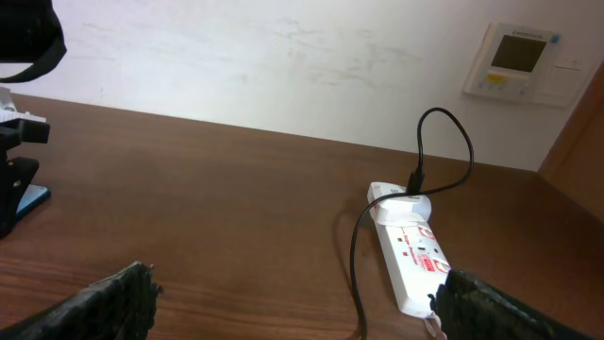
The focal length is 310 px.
(1) How should I move, left or right, to get my gripper in line with the phone @ (x=36, y=195)?
Solution: Measured against the claw, the phone @ (x=36, y=195) lies left.
(2) how much further forward from the gripper tips to the phone @ (x=36, y=195)
Roughly is fine.
Solution: The forward offset of the phone @ (x=36, y=195) from the gripper's fingertips along the gripper's axis is 22 cm.
